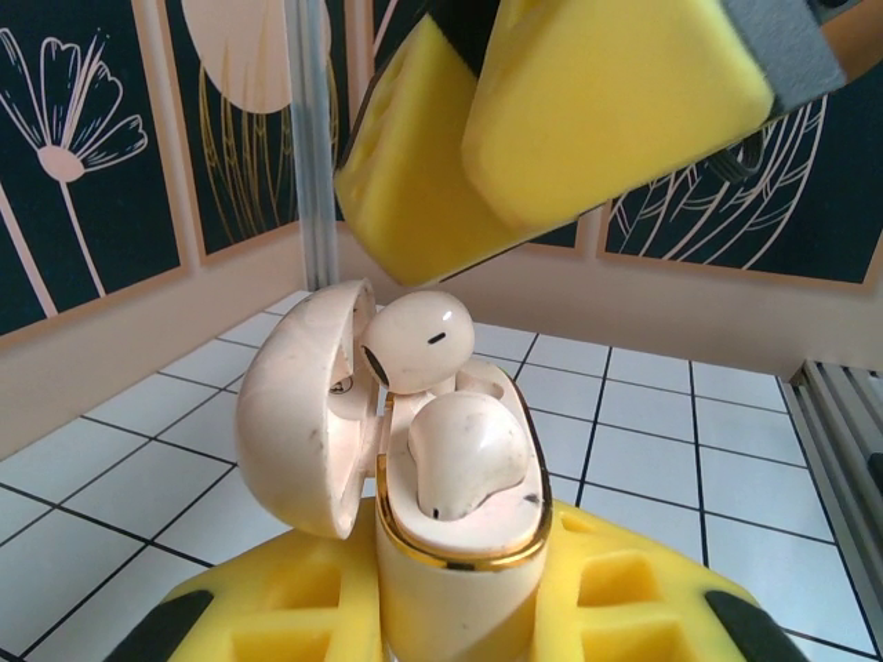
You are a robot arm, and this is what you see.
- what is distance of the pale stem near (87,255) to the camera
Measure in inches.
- The pale stem near (87,255) appears at a camera distance of 21 inches.
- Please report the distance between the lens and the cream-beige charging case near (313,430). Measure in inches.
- The estimated depth of the cream-beige charging case near (313,430) from the camera is 2 inches.
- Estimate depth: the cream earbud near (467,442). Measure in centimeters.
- The range from the camera to the cream earbud near (467,442) is 6 centimeters.
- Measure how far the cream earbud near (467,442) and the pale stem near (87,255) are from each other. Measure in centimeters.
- The pale stem near (87,255) lies at a distance from the cream earbud near (467,442) of about 60 centimeters.
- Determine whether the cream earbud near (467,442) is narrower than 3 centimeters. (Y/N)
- Y
